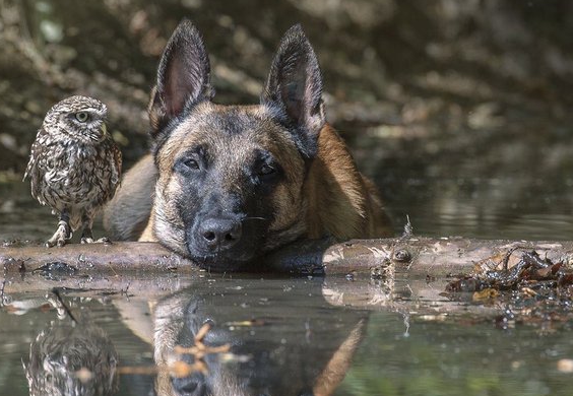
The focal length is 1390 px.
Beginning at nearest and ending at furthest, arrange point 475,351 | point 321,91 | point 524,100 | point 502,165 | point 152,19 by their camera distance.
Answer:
point 475,351
point 321,91
point 502,165
point 152,19
point 524,100

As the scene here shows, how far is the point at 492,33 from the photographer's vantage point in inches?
872

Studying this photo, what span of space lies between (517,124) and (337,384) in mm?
14875

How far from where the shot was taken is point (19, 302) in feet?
22.1

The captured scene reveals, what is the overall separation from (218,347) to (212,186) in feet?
6.71

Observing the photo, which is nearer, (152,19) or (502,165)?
(502,165)

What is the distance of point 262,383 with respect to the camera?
5076mm

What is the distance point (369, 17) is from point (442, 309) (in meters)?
14.5

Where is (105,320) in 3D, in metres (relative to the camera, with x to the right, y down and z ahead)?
(-0.83, 0.56, 6.36)

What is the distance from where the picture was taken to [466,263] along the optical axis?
736 centimetres

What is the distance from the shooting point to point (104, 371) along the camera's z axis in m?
5.34

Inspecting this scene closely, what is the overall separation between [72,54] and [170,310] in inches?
373

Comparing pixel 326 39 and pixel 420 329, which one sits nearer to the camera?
pixel 420 329

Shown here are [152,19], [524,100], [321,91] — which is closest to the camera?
[321,91]

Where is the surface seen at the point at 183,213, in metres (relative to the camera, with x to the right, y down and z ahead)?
(-0.58, 0.09, 7.81)

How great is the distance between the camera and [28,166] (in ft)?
29.8

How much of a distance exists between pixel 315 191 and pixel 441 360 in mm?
2957

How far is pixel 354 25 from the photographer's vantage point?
67.3ft

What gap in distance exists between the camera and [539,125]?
1932cm

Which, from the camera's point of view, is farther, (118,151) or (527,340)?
(118,151)

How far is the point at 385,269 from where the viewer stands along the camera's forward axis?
758 cm

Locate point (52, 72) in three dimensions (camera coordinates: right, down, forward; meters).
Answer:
(-2.54, -1.36, 15.05)

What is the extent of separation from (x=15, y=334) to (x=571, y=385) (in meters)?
2.37
